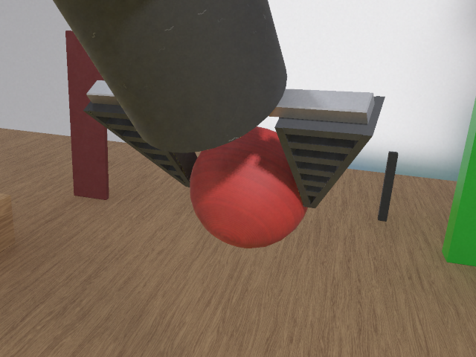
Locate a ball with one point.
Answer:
(246, 191)

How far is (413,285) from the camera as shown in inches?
87.90

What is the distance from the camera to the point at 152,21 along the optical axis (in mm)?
118

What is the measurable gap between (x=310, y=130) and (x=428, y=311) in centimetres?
212.8

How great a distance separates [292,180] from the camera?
194 mm

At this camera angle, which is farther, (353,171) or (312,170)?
(353,171)

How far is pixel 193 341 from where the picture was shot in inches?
68.44

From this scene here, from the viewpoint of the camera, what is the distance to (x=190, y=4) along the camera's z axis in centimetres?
11.8

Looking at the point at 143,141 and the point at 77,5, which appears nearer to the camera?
the point at 77,5

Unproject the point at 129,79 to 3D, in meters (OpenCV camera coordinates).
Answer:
(-0.032, -0.029, 0.135)

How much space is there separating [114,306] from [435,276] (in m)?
1.57

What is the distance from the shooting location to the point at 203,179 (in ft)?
0.65

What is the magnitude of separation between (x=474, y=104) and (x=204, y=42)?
8.325 ft

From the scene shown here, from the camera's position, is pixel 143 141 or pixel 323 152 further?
pixel 143 141

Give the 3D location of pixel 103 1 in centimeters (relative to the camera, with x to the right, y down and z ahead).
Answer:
(-3.3, -4.4, 11.4)

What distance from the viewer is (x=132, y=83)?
136mm

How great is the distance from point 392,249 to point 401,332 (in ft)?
2.58

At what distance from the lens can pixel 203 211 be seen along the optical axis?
7.87 inches
